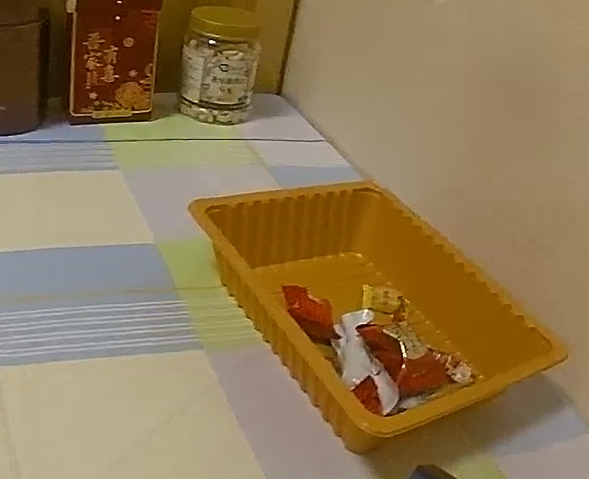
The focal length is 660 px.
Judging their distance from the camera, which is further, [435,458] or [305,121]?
[305,121]

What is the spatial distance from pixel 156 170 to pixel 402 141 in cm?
28.0

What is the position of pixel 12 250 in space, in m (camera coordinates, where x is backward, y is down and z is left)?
(-0.558, 0.007, 0.249)

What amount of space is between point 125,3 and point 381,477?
584 mm

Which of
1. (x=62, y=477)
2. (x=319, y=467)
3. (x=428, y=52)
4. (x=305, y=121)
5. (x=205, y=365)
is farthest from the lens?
(x=305, y=121)

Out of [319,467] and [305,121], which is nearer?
[319,467]

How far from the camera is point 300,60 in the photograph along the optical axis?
0.942 m

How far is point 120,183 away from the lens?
2.257 ft

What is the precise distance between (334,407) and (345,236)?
9.38 inches

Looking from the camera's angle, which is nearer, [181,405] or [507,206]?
[181,405]

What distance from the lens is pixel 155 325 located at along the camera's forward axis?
51.5cm

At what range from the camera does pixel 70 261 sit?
0.562 m

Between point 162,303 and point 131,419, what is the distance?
0.131 meters

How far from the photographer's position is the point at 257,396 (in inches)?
18.65

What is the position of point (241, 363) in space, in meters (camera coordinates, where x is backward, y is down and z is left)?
(-0.500, 0.094, 0.040)

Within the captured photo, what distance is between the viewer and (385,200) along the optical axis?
0.643 m

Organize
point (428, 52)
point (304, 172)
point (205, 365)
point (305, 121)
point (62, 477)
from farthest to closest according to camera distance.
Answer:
point (305, 121) → point (304, 172) → point (428, 52) → point (205, 365) → point (62, 477)

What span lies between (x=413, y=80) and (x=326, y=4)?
21.7 centimetres

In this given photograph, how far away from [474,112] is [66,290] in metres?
0.424

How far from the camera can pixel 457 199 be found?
2.228 feet

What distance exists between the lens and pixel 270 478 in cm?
41.3

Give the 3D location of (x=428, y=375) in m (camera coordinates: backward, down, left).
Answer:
(-0.477, 0.097, -0.100)

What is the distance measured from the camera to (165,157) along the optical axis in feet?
2.490
